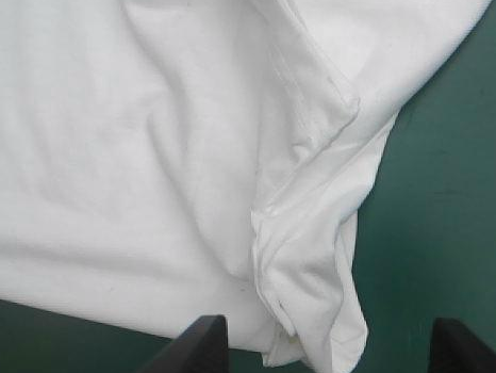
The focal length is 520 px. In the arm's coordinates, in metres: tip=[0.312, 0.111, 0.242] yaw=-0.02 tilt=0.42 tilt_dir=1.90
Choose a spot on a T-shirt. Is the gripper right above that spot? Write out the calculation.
T-shirt: at (185, 136)
Spot straight below the gripper: (369, 287)
Error right in the picture ≈ -0.100 m
Error up in the picture ≈ 0.079 m
Picture right, in the arm's axes = (cos(yaw), sin(yaw)) = (cos(-0.02), sin(-0.02)) = (1.000, -0.020)
Picture up, in the arm's axes = (-sin(yaw), cos(yaw)) = (0.020, 1.000)
Move = error right × picture right + error up × picture up = -0.100 × (1.000, -0.020) + 0.079 × (0.020, 1.000) = (-0.098, 0.081) m
Target = tip + move = (0.312, 0.111) + (-0.098, 0.081) = (0.214, 0.192) m
Length of the move = √((-0.098)² + 0.081²) = 0.127 m
Lined up (within 0.02 m)? 0.127 ≥ 0.02, so no
